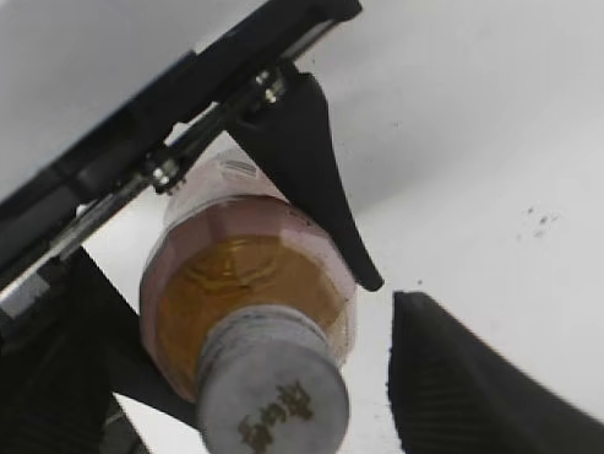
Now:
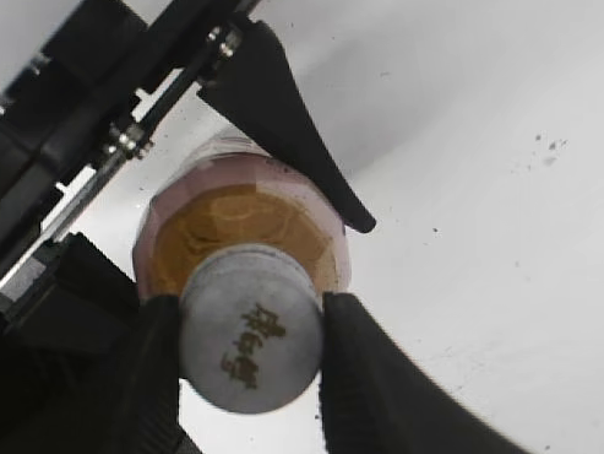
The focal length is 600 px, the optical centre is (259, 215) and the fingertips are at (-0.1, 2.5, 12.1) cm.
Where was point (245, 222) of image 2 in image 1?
[265, 274]
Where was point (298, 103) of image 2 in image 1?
[332, 163]
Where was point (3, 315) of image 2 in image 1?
out of view
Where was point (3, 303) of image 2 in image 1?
[0, 319]
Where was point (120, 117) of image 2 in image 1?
[158, 149]
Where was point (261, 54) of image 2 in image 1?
[307, 109]
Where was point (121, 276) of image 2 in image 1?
[122, 303]
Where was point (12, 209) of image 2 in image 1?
[30, 227]
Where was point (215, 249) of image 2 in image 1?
[234, 301]
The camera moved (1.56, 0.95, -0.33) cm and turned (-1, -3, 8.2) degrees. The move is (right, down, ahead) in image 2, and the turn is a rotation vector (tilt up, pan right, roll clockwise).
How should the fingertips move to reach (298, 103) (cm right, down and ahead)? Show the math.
Match in image 1: (332, 163)
Lens distortion: small
With the camera's turn undone = (332, 163) rotated by (1, 3, -8.2) degrees = (355, 140)
Parallax in x = 355 − 298 = 57 px
Pixels from centre = 355 − 259 = 96 px
Depth = (focal length × move right − pixels from centre × move ahead) / parallax = (600 × 1.56 − 96 × (-0.33)) / 57 = (936 − (-31.68)) / 57 = 967.68 / 57 = 17.0 cm
Right of the camera = (x − centre x) × depth / focal length = (298 − 259) × 17.0 / 600 = 1.1 cm
Down from the camera = (y − centre y) × depth / focal length = (103 − 215) × 17.0 / 600 = -3.2 cm
From the fingertips = (right, down, depth) − fingertips = (1.1, -3.2, 17.0) − (-0.1, 2.5, 12.1) = (1.2, -5.7, 4.9) cm
If I closed now, would that point be between the fingertips? no
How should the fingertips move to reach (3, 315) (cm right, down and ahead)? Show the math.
Match in image 1: out of view, so can't triangulate
Estimated depth ≈ 18.3 cm
Right of the camera = (x − centre x) × depth / focal length = (3 − 259) × 18.3 / 600 = -7.8 cm
Down from the camera = (y − centre y) × depth / focal length = (315 − 215) × 18.3 / 600 = 3.0 cm
From the fingertips = (right, down, depth) − fingertips = (-7.8, 3.0, 18.3) − (-0.1, 2.5, 12.1) = (-7.7, 0.5, 6.2) cm
If I closed now, would that point be between the fingertips? no
